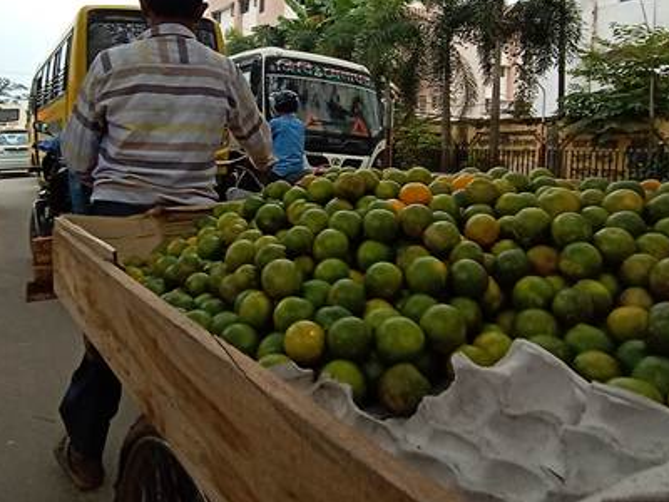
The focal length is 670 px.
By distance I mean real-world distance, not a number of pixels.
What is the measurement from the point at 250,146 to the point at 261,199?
600 mm

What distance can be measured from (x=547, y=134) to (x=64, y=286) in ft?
54.5

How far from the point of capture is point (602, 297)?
1.52 meters

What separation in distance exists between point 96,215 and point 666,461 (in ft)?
7.99

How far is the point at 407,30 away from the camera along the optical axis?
1746 centimetres

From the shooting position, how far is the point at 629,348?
1343mm

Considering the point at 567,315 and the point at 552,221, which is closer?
the point at 567,315

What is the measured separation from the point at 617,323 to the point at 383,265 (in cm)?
56

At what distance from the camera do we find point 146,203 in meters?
2.67

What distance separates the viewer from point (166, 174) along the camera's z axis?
2661mm

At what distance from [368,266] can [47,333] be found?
12.5ft

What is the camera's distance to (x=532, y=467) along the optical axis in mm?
960

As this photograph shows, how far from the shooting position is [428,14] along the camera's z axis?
17355 mm

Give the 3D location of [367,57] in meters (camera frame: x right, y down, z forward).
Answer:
(0.86, -5.18, 17.78)

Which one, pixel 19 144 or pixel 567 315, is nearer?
pixel 567 315

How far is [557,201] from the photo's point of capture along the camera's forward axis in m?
1.84

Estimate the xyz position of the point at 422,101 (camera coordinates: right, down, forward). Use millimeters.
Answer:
(3179, -5466, 24336)

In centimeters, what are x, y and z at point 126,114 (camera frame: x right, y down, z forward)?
(-80, -52, 252)

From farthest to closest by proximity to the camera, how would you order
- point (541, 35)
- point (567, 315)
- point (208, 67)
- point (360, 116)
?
point (541, 35), point (360, 116), point (208, 67), point (567, 315)

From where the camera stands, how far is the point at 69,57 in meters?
8.72

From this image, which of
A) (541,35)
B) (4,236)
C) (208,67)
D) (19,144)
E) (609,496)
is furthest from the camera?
(19,144)

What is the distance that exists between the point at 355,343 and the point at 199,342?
44 centimetres
